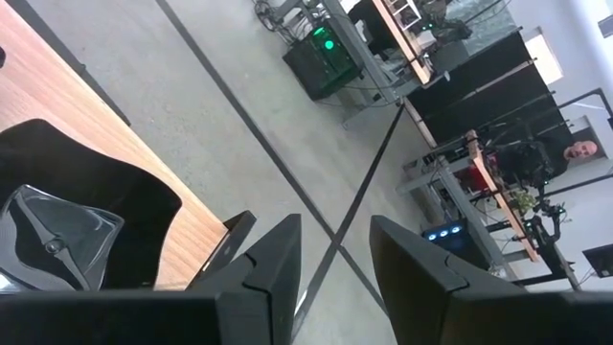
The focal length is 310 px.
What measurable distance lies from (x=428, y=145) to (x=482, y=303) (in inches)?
215.62

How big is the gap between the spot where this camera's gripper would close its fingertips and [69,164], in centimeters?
14.5

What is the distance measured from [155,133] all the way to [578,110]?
4.25m

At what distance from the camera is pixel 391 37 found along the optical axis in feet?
10.16

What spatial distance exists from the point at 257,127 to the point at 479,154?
92.67 inches

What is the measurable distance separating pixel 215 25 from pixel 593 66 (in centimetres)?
416.0

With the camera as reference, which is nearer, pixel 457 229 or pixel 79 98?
pixel 79 98

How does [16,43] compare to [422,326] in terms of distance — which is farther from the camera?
[16,43]

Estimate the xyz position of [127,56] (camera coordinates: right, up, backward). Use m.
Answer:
(-0.894, 0.590, -1.540)

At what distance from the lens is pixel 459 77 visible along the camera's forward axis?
4.54 meters

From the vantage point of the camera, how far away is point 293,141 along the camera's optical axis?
232.1cm

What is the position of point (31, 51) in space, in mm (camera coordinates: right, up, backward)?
(-179, 80, -200)

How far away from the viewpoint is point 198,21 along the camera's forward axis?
2.08m

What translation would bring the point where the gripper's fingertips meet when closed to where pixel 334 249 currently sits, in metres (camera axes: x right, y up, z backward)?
(0.184, -0.502, -2.033)

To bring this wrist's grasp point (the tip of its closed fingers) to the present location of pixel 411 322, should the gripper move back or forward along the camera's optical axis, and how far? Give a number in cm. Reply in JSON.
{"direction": "back", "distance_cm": 3.5}

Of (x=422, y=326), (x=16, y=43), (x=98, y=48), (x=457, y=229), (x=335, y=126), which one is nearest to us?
(x=422, y=326)

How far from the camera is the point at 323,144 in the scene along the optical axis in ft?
8.65

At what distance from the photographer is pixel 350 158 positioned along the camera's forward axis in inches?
114.14

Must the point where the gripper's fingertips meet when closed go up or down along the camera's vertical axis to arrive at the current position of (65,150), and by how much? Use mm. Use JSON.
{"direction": "up", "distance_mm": 31}

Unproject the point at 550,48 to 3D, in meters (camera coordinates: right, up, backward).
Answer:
(2.989, 1.541, -3.769)

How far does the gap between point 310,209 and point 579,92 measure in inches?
145.67

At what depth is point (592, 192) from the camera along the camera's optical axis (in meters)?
3.45

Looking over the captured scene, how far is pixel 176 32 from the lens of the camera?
6.185 ft

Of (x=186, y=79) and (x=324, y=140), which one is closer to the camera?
(x=186, y=79)

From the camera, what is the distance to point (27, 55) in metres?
0.20

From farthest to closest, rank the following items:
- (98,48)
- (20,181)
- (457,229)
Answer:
(457,229) > (98,48) > (20,181)

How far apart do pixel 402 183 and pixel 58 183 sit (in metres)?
3.70
